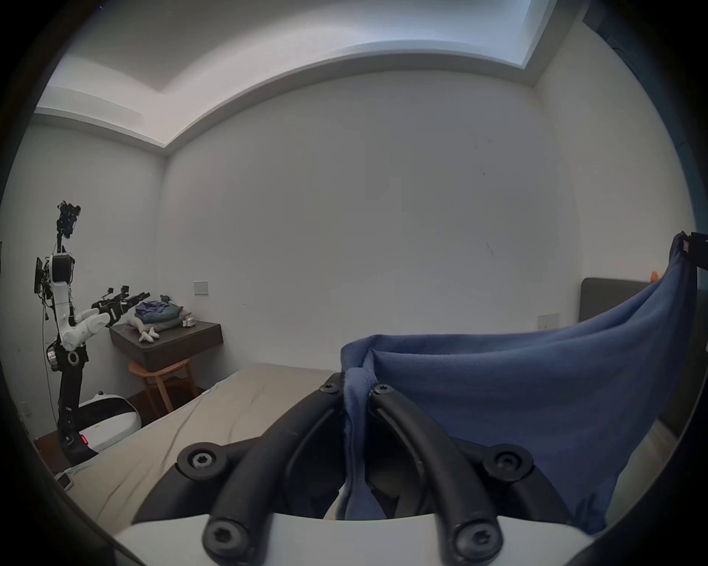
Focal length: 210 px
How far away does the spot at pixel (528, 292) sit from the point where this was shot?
Approx. 81.6cm
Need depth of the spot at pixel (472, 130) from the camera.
Approx. 80.3cm
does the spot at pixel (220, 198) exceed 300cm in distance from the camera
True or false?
False
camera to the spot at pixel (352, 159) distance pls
Approx. 95.1cm
